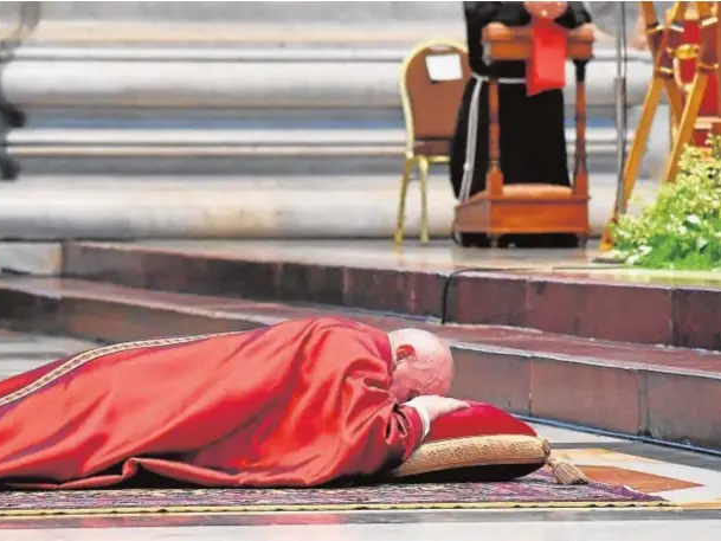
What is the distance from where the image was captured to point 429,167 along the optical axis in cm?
2383

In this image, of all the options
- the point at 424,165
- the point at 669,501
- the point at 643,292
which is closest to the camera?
the point at 669,501

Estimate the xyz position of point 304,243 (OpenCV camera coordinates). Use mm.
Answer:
(-297, -145, 22345)

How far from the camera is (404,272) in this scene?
48.3 ft

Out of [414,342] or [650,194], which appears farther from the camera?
[650,194]

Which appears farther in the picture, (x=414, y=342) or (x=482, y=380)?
(x=482, y=380)

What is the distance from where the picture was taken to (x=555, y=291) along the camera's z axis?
1290 centimetres

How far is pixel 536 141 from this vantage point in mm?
19450

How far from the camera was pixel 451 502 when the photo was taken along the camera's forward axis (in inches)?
333

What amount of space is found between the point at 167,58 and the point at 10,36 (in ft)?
2.97

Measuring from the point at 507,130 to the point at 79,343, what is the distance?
261cm

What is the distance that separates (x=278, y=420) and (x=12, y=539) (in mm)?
1539

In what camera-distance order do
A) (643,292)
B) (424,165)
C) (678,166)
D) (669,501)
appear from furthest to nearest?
(424,165), (678,166), (643,292), (669,501)

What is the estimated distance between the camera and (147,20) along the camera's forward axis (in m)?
23.6

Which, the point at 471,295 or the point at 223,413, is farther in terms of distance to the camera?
the point at 471,295

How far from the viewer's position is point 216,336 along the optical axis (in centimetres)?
931

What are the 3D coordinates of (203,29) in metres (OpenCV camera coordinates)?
(-0.89, -1.36, 23.66)

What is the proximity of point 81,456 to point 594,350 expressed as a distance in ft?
10.4

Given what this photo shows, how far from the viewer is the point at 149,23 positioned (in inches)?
930

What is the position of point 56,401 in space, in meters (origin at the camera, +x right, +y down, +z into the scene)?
(-0.65, 0.28, 8.98)

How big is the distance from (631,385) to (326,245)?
10.5 m

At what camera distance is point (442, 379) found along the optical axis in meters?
9.20

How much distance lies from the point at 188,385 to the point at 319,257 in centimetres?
831
